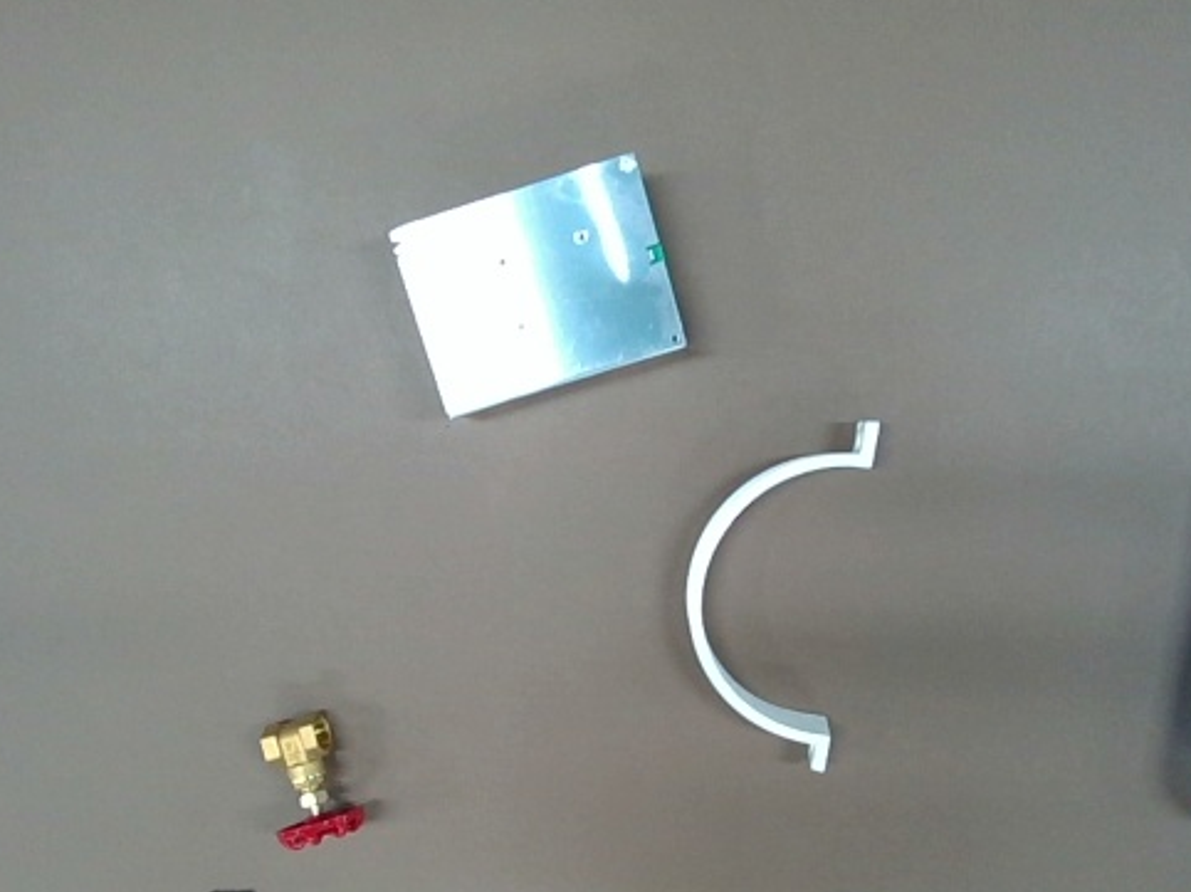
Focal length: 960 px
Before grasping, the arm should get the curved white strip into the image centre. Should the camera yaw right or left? right
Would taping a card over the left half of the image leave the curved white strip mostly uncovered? yes
